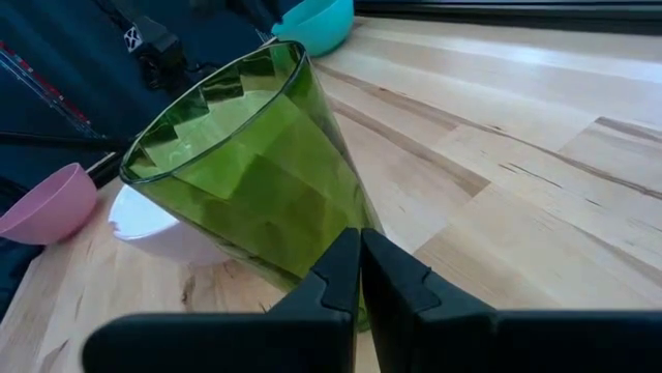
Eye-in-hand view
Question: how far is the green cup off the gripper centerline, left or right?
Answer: left: 4.1 centimetres

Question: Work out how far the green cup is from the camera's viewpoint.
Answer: about 11.1 centimetres

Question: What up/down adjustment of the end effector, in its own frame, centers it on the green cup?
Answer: up: 2.5 centimetres

